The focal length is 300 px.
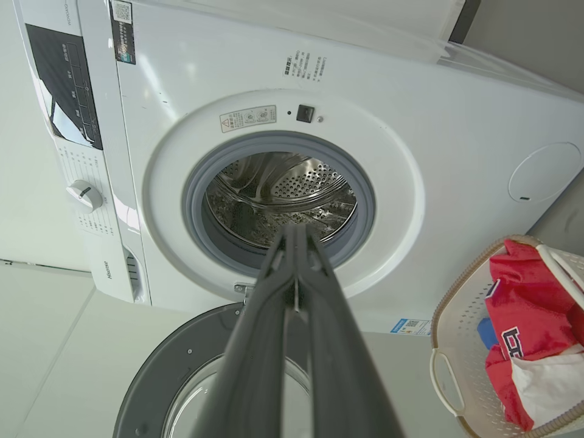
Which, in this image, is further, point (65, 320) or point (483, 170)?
point (65, 320)

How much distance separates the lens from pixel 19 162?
1.00 metres

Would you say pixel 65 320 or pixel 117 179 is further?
pixel 65 320

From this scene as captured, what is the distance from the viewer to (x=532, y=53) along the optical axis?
2.002 feet

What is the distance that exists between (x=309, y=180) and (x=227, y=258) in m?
0.38

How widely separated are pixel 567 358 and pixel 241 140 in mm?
541

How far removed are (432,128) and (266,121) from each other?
229 millimetres

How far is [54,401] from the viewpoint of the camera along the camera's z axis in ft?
3.06

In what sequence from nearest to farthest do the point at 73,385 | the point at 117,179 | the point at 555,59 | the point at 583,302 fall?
the point at 583,302 < the point at 117,179 < the point at 555,59 < the point at 73,385

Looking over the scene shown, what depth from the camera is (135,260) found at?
1.950ft

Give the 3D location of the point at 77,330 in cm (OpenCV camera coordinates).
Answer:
(-80.9, 41.9, 111.6)

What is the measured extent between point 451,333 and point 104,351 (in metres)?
1.13

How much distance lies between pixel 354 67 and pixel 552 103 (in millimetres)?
278

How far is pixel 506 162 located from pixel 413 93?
0.641 feet

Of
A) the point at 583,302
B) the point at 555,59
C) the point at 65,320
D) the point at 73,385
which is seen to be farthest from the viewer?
the point at 65,320

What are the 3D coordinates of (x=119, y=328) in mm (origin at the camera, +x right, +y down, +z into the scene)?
(-663, 422, 1146)

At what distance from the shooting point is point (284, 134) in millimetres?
439

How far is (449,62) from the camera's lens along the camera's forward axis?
382 mm

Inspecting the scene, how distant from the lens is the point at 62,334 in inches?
43.03

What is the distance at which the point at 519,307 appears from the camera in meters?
0.41

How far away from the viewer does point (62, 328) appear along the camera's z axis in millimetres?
1110

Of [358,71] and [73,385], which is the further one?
[73,385]

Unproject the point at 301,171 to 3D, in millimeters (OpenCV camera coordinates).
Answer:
(27, -141, 894)
